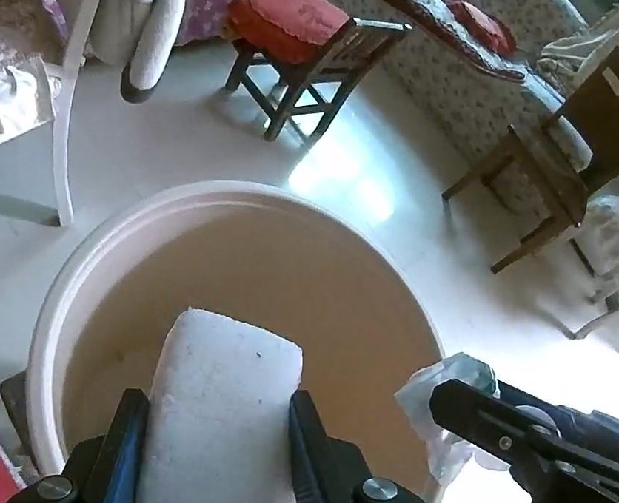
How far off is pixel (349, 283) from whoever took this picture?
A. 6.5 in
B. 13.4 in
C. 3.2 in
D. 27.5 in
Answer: B. 13.4 in
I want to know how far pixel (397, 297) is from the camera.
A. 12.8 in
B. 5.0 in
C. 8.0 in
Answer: A. 12.8 in
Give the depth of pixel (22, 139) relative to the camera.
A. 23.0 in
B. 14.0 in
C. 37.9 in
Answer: C. 37.9 in
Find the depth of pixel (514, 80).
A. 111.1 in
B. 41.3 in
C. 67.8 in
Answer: C. 67.8 in
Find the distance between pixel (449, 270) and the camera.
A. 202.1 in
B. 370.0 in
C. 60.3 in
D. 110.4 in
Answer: C. 60.3 in
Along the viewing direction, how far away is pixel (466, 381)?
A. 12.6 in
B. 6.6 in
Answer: B. 6.6 in
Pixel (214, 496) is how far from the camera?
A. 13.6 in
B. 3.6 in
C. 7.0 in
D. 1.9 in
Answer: B. 3.6 in
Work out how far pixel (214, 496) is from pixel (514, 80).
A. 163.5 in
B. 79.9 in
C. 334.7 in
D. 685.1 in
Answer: B. 79.9 in
